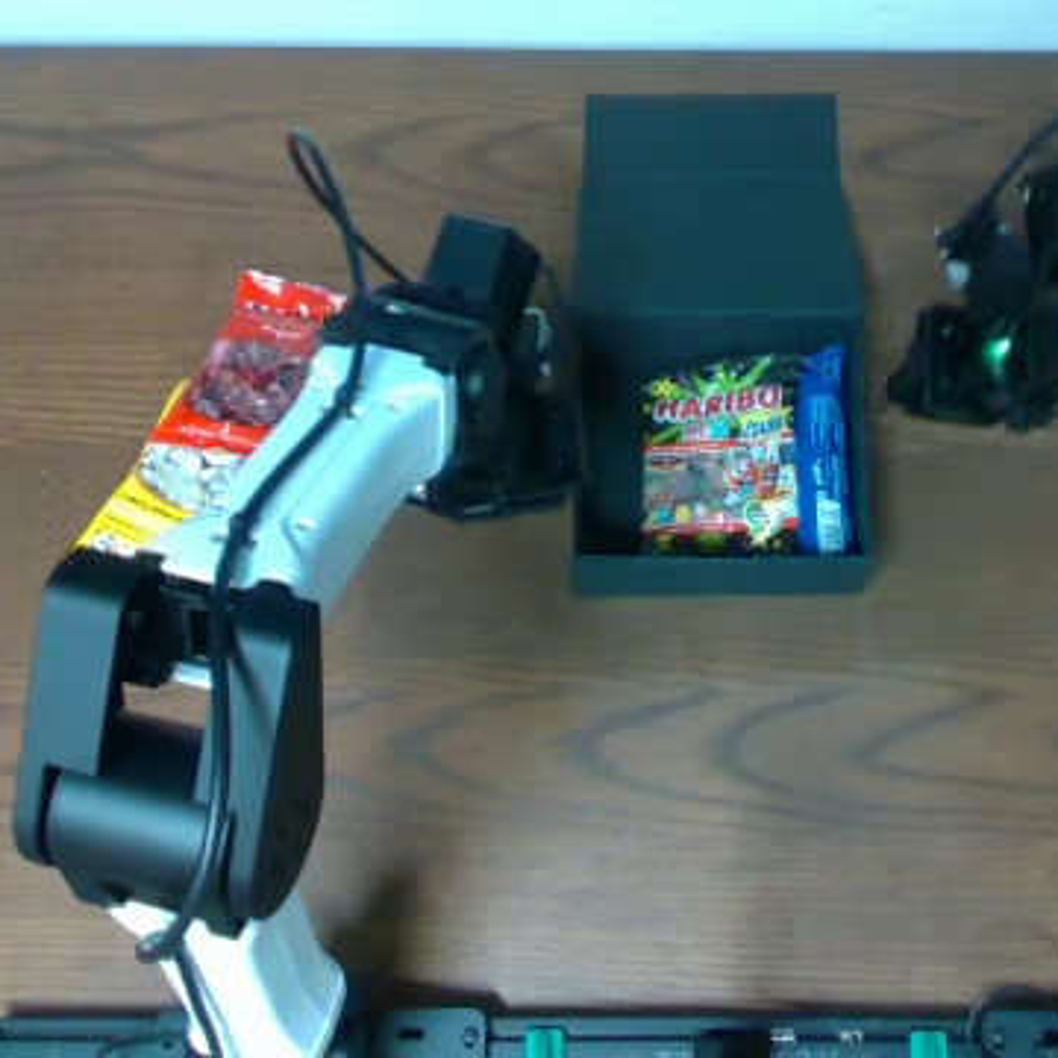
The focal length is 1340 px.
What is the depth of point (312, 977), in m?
0.649
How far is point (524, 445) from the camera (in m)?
0.780
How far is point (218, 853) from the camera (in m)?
0.470
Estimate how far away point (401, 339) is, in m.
0.630
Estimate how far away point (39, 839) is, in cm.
47.7
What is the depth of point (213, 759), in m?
0.464
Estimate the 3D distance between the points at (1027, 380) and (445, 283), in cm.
32.8
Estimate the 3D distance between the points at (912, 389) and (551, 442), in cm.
22.0
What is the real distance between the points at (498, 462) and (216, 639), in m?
0.290
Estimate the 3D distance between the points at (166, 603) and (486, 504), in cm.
33.2
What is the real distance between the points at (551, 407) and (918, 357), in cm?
24.0
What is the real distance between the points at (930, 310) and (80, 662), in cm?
51.5
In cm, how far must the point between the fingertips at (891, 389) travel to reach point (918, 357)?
4.5
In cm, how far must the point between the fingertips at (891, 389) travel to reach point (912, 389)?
9.5
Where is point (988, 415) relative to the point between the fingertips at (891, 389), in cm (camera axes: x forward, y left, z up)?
-8.8, -4.6, -2.5
